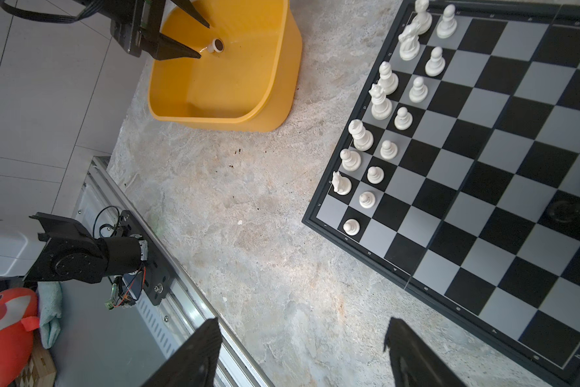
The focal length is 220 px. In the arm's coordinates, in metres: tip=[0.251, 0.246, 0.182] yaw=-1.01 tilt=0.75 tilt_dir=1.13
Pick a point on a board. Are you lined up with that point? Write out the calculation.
Board: pixel (519, 119)
Spot straight below the gripper: (368, 275)
Gap right in the picture ≈ 0.130 m
Gap up in the picture ≈ 0.128 m
Picture right, in the arm's axes = (cos(yaw), sin(yaw)) = (cos(-1.01), sin(-1.01)) = (0.532, -0.847)
Picture up, in the arm's axes = (-sin(yaw), cos(yaw)) = (0.847, 0.532)
Move = gap right * picture right + gap up * picture up = 0.130 * (0.532, -0.847) + 0.128 * (0.847, 0.532) = (0.178, -0.042) m
New position = tip + move = (0.251, 0.246) + (0.178, -0.042) = (0.429, 0.204) m
Length of the move = sqrt(0.178^2 + (-0.042)^2) = 0.183 m
Lined up (within 0.02 m)? 0.183 >= 0.02, so no
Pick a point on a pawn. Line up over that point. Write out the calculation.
Pawn: pixel (434, 67)
Spot straight below the gripper: (368, 275)
Gap right in the picture ≈ 0.074 m
Gap up in the picture ≈ 0.185 m
Picture right, in the arm's axes = (cos(yaw), sin(yaw)) = (cos(-1.01), sin(-1.01)) = (0.532, -0.847)
Picture up, in the arm's axes = (-sin(yaw), cos(yaw)) = (0.847, 0.532)
Move = gap right * picture right + gap up * picture up = 0.074 * (0.532, -0.847) + 0.185 * (0.847, 0.532) = (0.196, 0.036) m
New position = tip + move = (0.251, 0.246) + (0.196, 0.036) = (0.447, 0.282) m
Length of the move = sqrt(0.196^2 + 0.036^2) = 0.199 m
Lined up before moving (within 0.02 m)? 0.199 >= 0.02, so no
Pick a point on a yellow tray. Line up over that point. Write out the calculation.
Yellow tray: pixel (229, 90)
Spot straight below the gripper: (368, 275)
Gap right in the picture ≈ -0.205 m
Gap up in the picture ≈ 0.261 m
Picture right, in the arm's axes = (cos(yaw), sin(yaw)) = (cos(-1.01), sin(-1.01)) = (0.532, -0.847)
Picture up, in the arm's axes = (-sin(yaw), cos(yaw)) = (0.847, 0.532)
Move = gap right * picture right + gap up * picture up = -0.205 * (0.532, -0.847) + 0.261 * (0.847, 0.532) = (0.112, 0.312) m
New position = tip + move = (0.251, 0.246) + (0.112, 0.312) = (0.363, 0.558) m
Length of the move = sqrt(0.112^2 + 0.312^2) = 0.331 m
Lined up before moving (within 0.02 m)? 0.331 >= 0.02, so no
